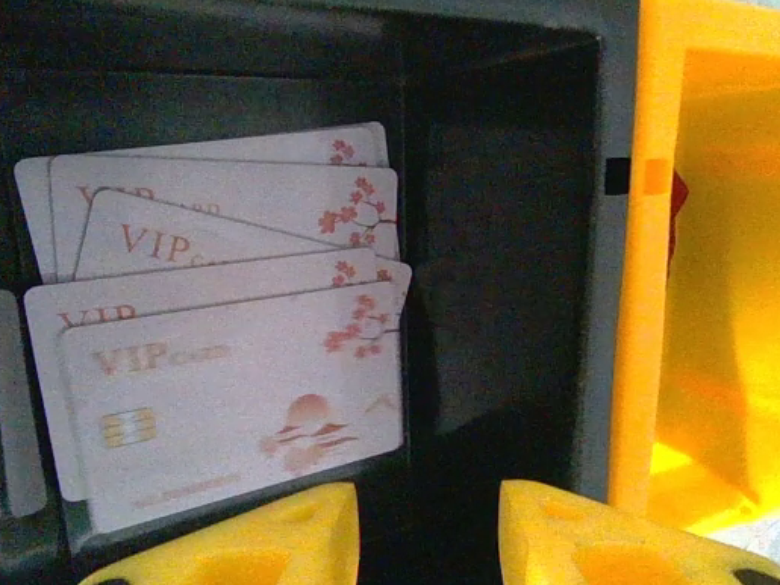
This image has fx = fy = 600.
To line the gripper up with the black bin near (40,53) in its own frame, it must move 0.062 metres up.
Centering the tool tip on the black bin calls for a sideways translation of 0.080 metres left.
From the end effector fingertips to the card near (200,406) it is 0.086 metres.
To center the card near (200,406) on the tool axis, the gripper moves 0.059 metres left and 0.024 metres down.
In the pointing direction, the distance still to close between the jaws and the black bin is 0.062 metres.
